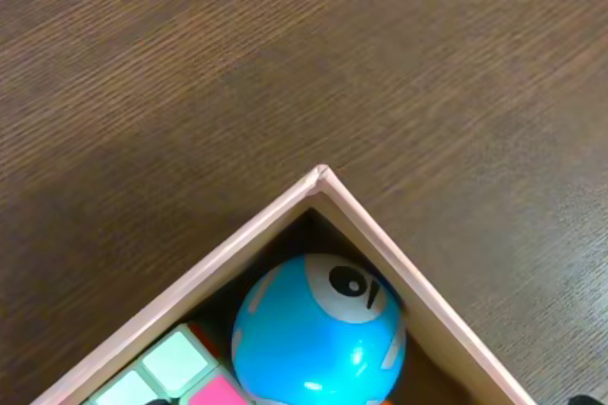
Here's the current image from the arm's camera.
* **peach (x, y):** Peach not found
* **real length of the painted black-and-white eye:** 2.7 centimetres
